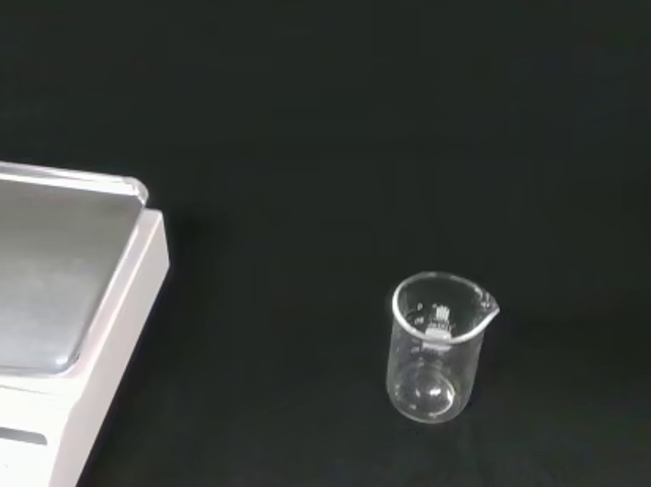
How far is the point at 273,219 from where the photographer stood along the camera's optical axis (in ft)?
2.255

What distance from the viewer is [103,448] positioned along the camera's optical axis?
1.782ft

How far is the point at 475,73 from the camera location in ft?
2.731

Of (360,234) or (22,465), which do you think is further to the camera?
(360,234)

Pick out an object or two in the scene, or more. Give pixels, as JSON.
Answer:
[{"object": "beaker", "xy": [440, 347]}]

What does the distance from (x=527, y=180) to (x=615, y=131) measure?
0.101 meters

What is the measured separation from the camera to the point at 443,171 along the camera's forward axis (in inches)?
28.89

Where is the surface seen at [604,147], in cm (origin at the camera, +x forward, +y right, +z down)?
(76.2, 21.5, -7.5)

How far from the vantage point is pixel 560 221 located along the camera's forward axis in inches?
27.47

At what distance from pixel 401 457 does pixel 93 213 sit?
0.765 ft

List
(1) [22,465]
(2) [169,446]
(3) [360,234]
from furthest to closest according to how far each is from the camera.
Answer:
(3) [360,234] > (2) [169,446] > (1) [22,465]

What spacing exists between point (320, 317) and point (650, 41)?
1.467 ft

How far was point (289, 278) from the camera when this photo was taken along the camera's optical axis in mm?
645

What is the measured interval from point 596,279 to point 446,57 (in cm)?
27.7

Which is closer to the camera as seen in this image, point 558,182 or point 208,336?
point 208,336

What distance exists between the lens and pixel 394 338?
1.763 ft

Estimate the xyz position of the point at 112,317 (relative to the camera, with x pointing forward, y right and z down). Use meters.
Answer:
(0.542, -0.121, 0.042)

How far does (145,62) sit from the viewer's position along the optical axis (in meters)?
0.828
